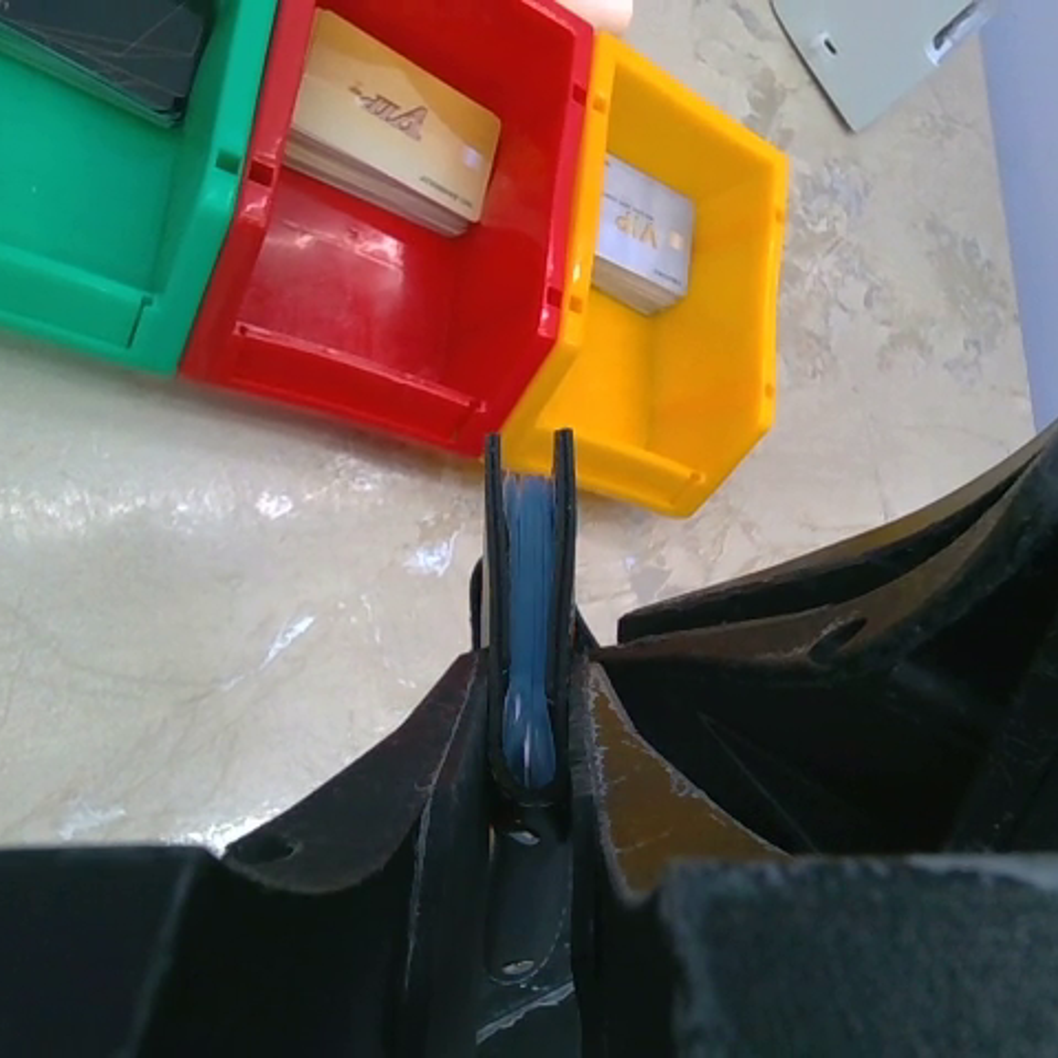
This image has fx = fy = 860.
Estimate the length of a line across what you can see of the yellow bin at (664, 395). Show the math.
Actual size ≈ 18.2 cm
Edges: (621, 496), (713, 107)
Size in the image = √((713 - 621)² + (496 - 107)²) = 400 px
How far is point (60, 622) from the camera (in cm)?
29.2
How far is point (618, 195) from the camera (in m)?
0.42
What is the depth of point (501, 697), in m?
0.13
